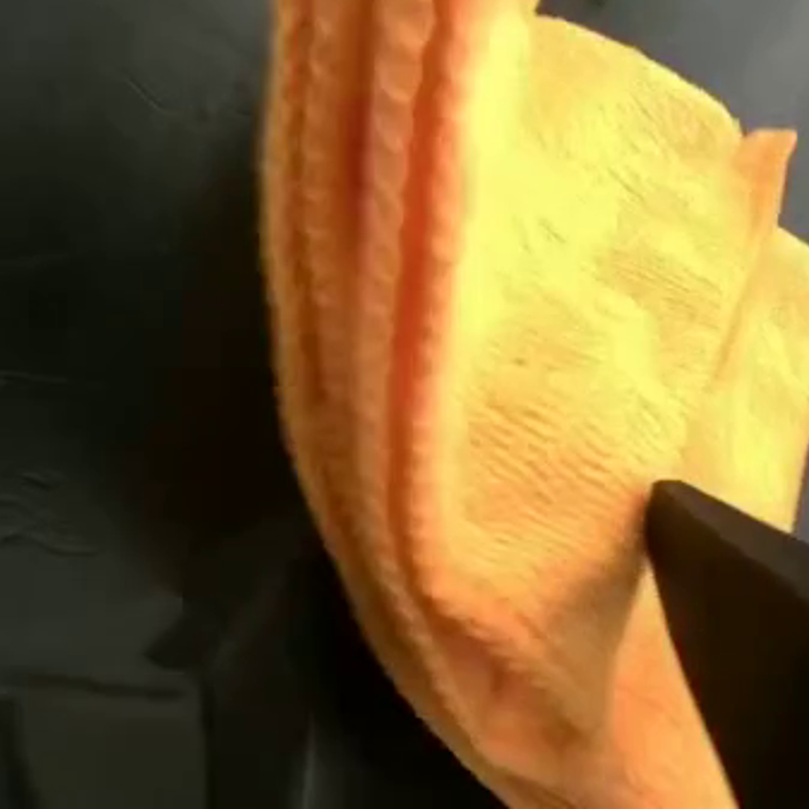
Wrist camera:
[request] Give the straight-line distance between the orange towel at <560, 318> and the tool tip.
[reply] 32 mm
